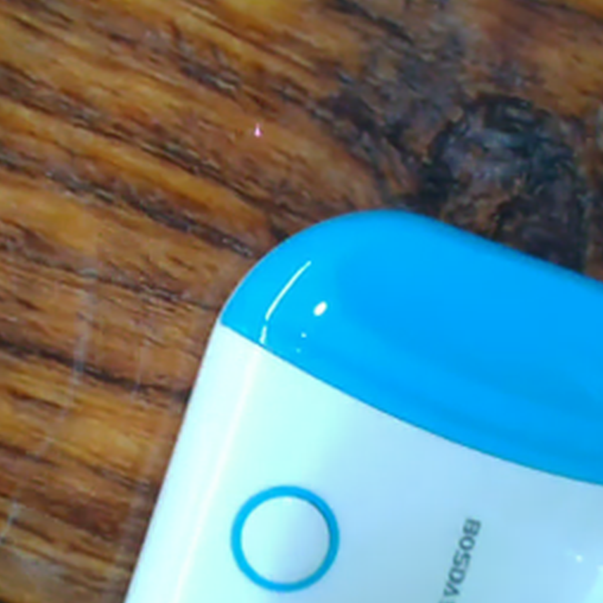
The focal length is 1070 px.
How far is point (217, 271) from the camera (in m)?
0.275
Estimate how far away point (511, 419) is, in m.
0.268
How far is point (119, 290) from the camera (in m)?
0.271
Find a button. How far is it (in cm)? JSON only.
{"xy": [283, 525], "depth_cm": 25.8}
